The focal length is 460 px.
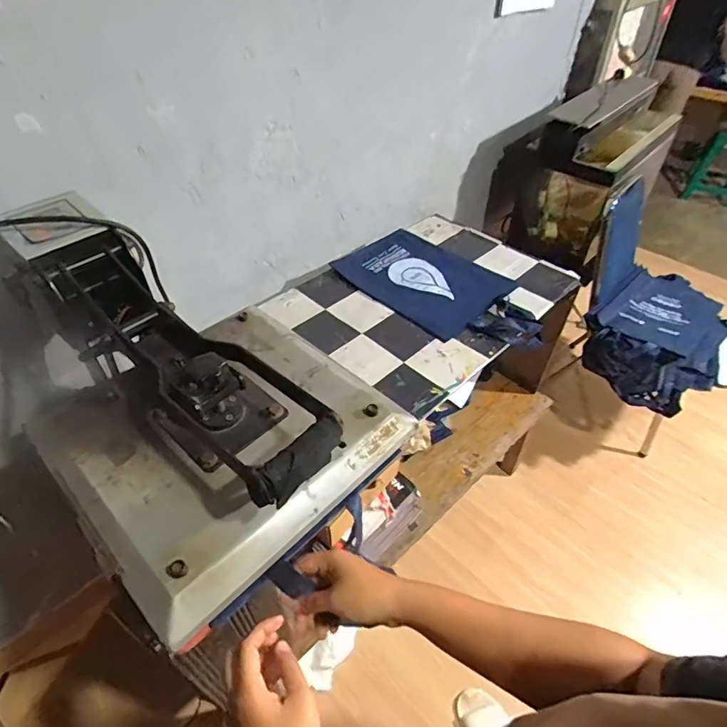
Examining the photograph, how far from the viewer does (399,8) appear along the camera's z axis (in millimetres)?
1241

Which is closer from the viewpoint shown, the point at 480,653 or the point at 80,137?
the point at 480,653

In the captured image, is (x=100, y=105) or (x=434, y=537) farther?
(x=434, y=537)

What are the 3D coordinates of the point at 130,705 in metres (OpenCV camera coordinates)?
(-0.639, 0.938, 1.265)

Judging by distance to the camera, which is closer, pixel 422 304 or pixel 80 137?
pixel 80 137

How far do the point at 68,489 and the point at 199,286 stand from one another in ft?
1.972

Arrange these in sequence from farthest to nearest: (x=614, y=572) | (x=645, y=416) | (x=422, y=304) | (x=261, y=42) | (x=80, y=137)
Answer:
(x=645, y=416) > (x=614, y=572) > (x=422, y=304) > (x=261, y=42) > (x=80, y=137)

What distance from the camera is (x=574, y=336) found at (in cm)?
222.6

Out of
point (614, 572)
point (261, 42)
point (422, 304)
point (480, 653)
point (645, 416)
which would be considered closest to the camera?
point (480, 653)

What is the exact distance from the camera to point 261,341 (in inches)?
28.71

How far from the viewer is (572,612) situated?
1.429 meters

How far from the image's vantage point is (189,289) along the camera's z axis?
104.9cm

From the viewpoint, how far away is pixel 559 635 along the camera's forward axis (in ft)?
1.364

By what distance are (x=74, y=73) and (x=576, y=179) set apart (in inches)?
57.54

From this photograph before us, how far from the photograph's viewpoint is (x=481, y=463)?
1.370m

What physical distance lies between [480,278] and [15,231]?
0.964 meters

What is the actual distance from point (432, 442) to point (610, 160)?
4.707ft

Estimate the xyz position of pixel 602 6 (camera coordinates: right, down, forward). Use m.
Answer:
(0.883, -1.318, 1.705)

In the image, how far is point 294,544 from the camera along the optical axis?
0.524m

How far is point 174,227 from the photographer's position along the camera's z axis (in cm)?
96.7

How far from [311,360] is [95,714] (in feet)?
4.099

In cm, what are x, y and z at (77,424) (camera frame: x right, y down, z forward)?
(-38.0, 8.1, 61.3)

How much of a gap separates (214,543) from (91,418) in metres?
0.262
